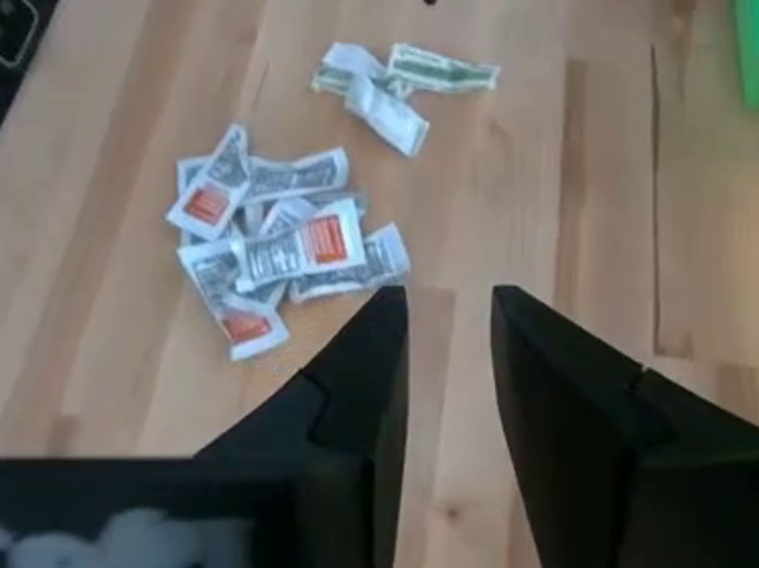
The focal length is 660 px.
In image terms, which way, right or left, should the gripper shift to go from the thin white packet at [388, 264] over to the small packet at [212, 195]?
(A) right
(B) left
(B) left
In a copy of this image mirrored top-to-bottom, is the small packet at [212, 195] to the left or right of the thin white packet at [388, 264]?
(A) left
(B) right
(A) left
